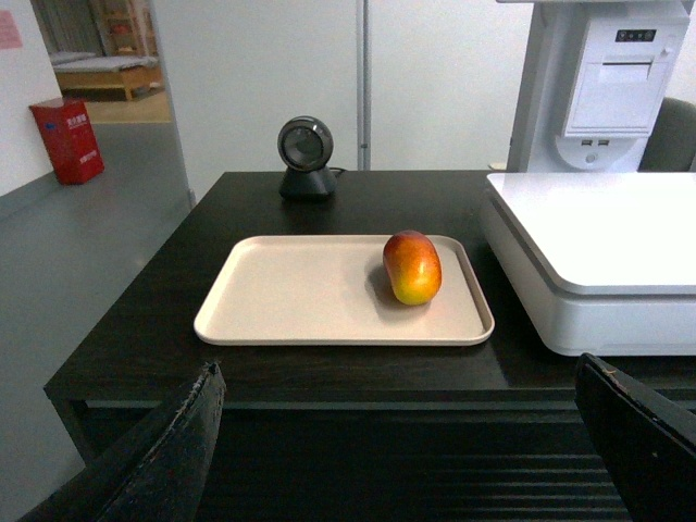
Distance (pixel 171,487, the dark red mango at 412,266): 15.8in
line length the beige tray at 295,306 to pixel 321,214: 9.8in
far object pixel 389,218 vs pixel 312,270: Pixel 389,218
